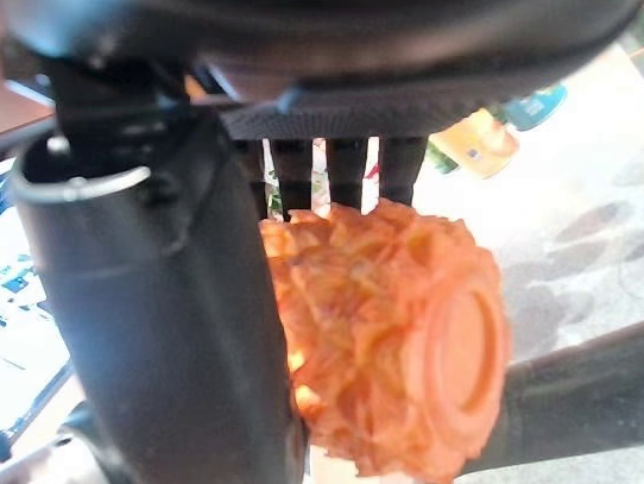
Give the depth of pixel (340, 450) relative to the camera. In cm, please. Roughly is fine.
9 cm, roughly.

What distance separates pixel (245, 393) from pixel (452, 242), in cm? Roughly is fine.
About 6 cm apart.

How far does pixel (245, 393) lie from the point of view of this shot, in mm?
Estimated at 62 mm.

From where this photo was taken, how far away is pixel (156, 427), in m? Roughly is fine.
Depth: 0.06 m.

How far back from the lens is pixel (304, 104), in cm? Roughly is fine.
Estimated at 6 cm.

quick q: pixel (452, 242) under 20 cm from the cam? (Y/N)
Y.

